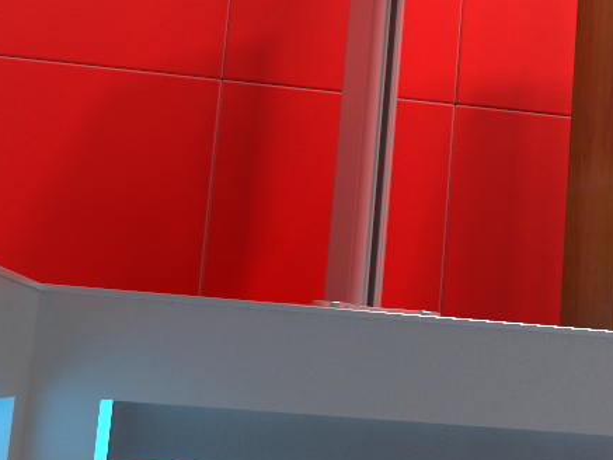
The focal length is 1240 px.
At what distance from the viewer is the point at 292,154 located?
2.62 m

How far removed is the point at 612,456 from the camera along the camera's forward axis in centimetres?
201

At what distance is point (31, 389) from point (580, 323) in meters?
0.96

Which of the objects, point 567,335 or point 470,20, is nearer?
point 567,335

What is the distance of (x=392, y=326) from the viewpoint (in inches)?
71.1

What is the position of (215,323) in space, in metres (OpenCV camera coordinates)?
(-0.13, 0.13, 1.79)

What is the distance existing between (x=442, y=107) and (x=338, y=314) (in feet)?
3.18

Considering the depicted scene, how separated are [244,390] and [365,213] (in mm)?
449

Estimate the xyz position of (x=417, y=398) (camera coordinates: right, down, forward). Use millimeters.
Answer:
(160, 243, 1799)

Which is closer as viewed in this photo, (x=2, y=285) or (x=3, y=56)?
(x=2, y=285)

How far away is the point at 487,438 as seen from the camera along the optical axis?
6.56 ft

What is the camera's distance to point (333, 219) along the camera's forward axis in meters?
2.20

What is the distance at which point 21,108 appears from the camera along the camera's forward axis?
2.60m

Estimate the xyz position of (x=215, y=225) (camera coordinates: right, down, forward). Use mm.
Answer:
(-186, -11, 2598)

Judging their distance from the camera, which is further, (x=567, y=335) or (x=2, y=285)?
(x=567, y=335)

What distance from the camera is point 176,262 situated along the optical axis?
2588 mm

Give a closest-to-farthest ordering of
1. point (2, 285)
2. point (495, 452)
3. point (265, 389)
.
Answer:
1. point (2, 285)
2. point (265, 389)
3. point (495, 452)

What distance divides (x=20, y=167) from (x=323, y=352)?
1.04 meters

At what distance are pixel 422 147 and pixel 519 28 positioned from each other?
347mm

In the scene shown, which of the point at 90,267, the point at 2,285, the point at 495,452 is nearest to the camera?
the point at 2,285

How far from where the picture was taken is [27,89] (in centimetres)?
260

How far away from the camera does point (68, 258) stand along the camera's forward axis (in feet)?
8.45

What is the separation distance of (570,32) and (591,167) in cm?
58
